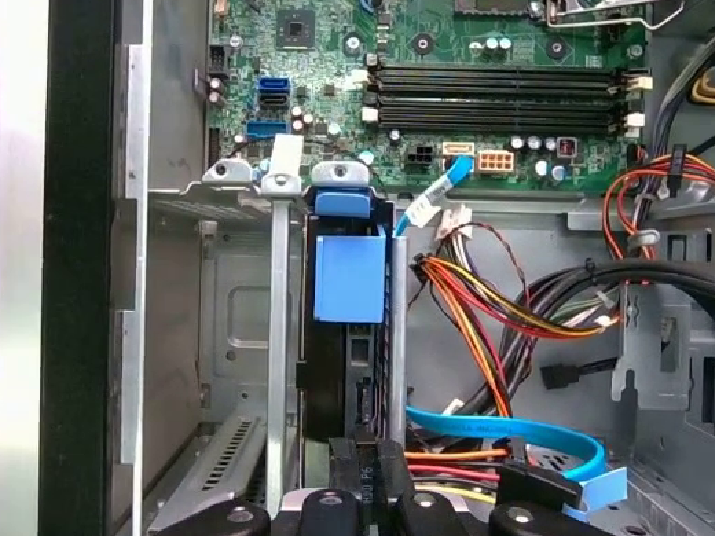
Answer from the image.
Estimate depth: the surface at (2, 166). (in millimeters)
about 318 mm
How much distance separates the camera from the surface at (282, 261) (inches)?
about 6.6 in
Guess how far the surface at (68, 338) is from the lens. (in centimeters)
about 14.7 cm
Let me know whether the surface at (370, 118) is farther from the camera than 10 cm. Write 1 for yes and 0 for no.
1
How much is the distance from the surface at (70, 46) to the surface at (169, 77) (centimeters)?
about 10.6 cm
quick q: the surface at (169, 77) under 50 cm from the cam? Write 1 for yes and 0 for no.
1
